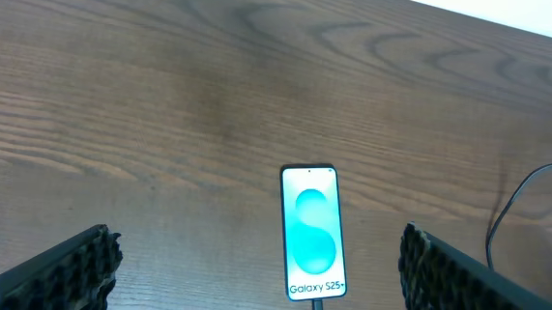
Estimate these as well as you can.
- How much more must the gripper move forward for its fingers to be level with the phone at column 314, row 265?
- Still 0.201 m.
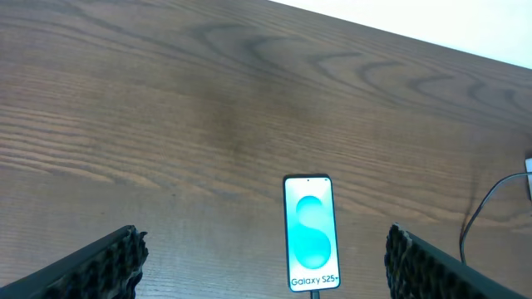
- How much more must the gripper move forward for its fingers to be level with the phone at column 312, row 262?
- Still 0.200 m.
